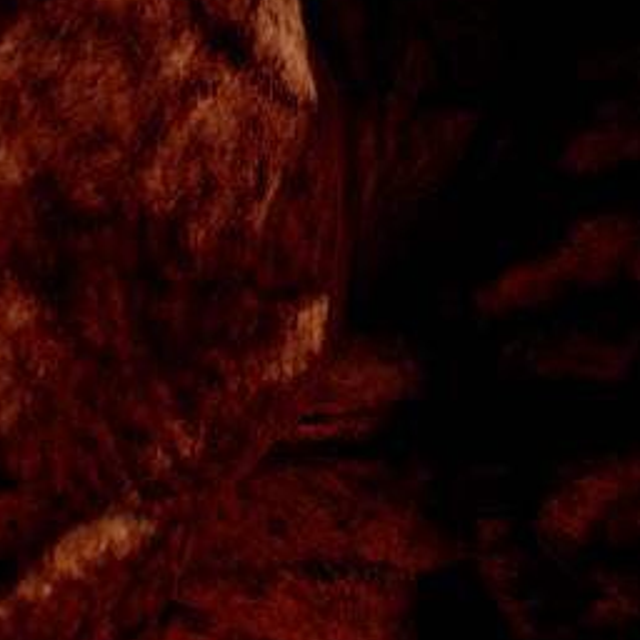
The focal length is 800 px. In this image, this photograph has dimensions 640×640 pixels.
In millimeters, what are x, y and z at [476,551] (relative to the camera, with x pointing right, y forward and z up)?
(2224, 11680, -3135)

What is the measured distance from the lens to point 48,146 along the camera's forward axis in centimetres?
394

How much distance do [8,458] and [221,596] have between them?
8.21 m

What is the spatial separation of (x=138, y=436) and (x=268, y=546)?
7.19 metres

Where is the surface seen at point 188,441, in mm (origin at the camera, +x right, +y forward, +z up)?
(-839, 5491, -745)

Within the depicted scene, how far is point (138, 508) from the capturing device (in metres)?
5.24

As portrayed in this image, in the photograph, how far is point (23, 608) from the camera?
4626 millimetres

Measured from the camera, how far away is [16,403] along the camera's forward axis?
4.18 m

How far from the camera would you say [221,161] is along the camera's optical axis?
16.1 feet

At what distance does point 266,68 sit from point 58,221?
6.02ft

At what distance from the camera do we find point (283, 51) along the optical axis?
5301mm

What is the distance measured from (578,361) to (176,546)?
203 inches

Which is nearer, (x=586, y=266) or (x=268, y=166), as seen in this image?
(x=268, y=166)

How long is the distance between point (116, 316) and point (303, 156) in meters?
1.87

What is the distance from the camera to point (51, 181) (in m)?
3.99

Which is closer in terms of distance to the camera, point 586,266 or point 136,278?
point 136,278

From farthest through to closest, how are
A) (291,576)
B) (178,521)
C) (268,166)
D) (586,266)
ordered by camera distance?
(291,576) > (586,266) > (178,521) > (268,166)

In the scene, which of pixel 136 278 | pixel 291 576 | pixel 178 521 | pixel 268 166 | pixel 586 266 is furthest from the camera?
pixel 291 576

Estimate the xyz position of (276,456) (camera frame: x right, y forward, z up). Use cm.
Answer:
(-58, 1188, -184)

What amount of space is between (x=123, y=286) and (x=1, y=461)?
106cm

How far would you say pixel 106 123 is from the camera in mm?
4176

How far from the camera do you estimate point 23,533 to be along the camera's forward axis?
4.53 metres
